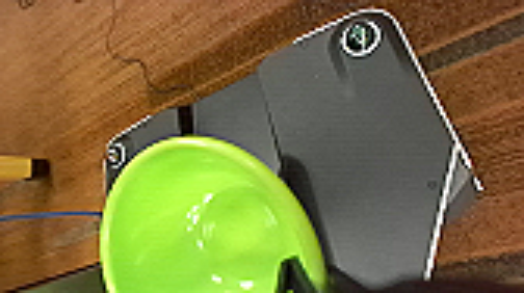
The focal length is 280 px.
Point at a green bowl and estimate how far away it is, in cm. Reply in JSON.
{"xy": [207, 222], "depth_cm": 16.6}
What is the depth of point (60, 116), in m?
1.155
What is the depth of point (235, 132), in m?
0.543
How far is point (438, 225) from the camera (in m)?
0.340
